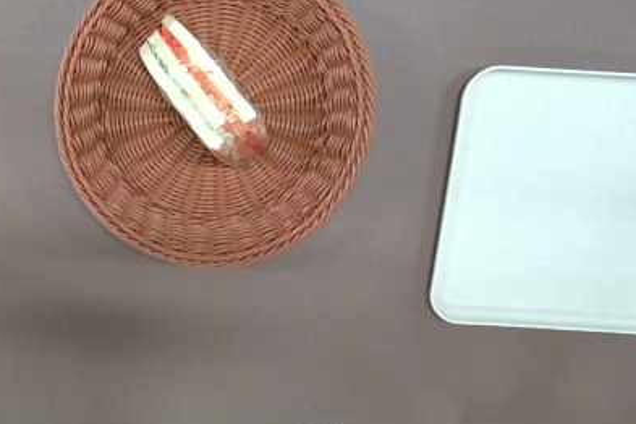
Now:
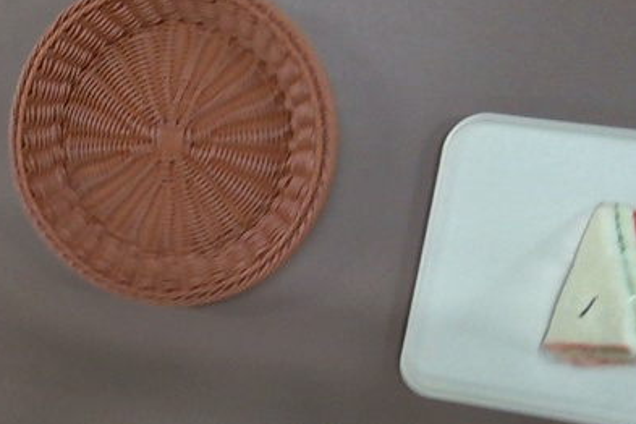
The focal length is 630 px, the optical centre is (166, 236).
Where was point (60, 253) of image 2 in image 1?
[115, 228]
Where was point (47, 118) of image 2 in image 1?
[88, 96]
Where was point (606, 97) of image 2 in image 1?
[600, 43]
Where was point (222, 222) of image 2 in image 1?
[263, 184]
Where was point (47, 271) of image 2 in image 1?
[91, 246]
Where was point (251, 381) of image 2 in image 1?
[295, 329]
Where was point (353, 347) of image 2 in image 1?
[387, 287]
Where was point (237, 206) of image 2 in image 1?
[277, 167]
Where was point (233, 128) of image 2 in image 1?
[270, 93]
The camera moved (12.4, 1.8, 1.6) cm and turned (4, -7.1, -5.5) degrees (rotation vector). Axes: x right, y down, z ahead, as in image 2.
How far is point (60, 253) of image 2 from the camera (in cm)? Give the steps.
Same point in image 1: (115, 228)
Lens distortion: small
Without the rotation = (115, 228) rotated by (-4, 7.1, 5.5) degrees = (192, 271)
Parallax in x = 192 - 60 = 132 px
Pixels from centre = 192 - 166 = 26 px
Depth = (focal length · move right - pixels from centre · move ahead) / parallax = (630 · 12.4 - 26 · 1.6) / 132 = (7812 - 41.6) / 132 = 7770.4 / 132 = 58.9 cm
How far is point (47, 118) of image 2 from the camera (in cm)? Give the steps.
Same point in image 1: (88, 96)
Lens distortion: small
Without the rotation = (88, 96) rotated by (-4, 7.1, 5.5) degrees = (178, 139)
Parallax in x = 178 - 47 = 131 px
Pixels from centre = 178 - 166 = 12 px
Depth = (focal length · move right - pixels from centre · move ahead) / parallax = (630 · 12.4 - 12 · 1.6) / 131 = (7812 - 19.2) / 131 = 7792.8 / 131 = 59.5 cm
